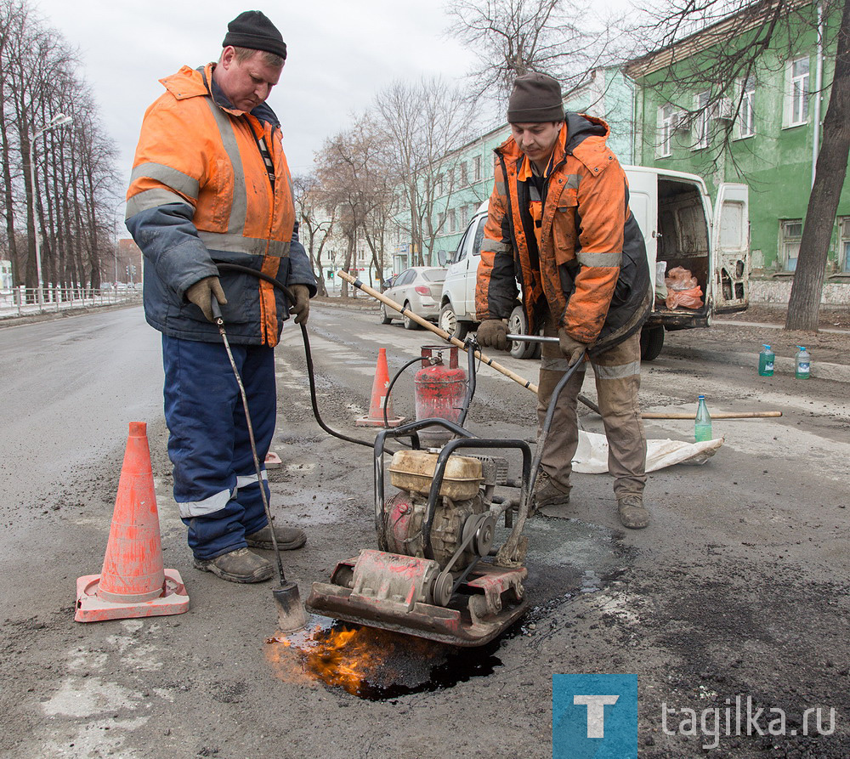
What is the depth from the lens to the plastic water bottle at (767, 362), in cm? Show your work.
Edges: (767, 344), (765, 376)
True size across the view ≈ 40.6 cm
Size in pixels = √((767 - 765)² + (376 - 344)²) = 32 px
Focal length ≈ 720 px
Distance = focal length · true size / size in pixels = 720 · 40.6 / 32 = 913.5 cm
